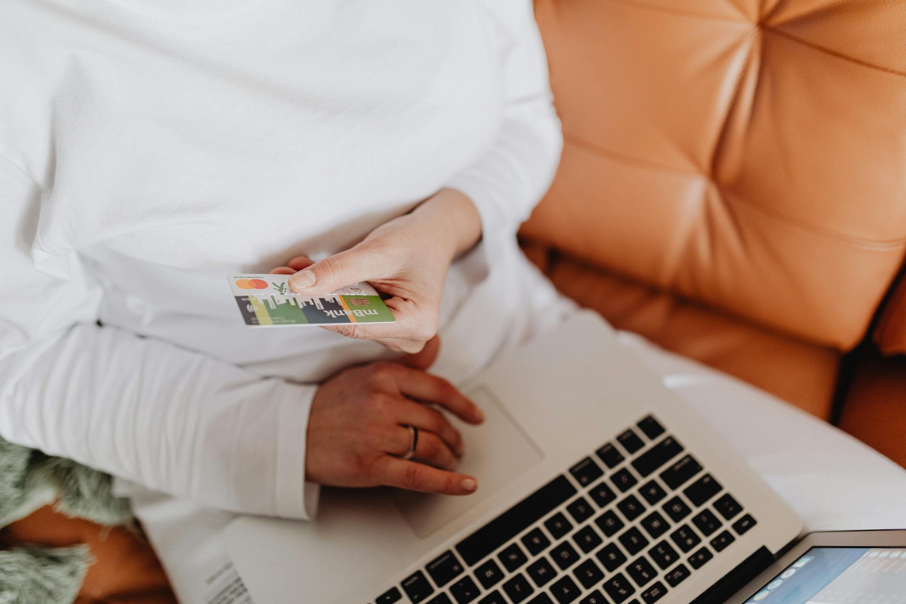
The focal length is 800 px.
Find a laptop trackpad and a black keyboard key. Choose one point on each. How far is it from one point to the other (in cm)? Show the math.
Laptop trackpad: pixel (479, 462), depth ≈ 51.6 cm
Black keyboard key: pixel (515, 521), depth ≈ 48.4 cm
Difference across the image ≈ 3.6 cm
Depth difference = 51.6 - 48.4 = 3.2 cm
Total distance = √(difference across the image² + depth difference²) = √(3.6² + 3.2²) = 4.8 cm
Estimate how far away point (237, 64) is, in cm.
44.6
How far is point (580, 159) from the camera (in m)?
0.61
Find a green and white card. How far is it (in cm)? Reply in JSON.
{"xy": [305, 308], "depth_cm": 41.2}
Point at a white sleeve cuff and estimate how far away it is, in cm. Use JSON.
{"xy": [294, 457], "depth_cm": 49.0}
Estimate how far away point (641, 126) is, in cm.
57.1
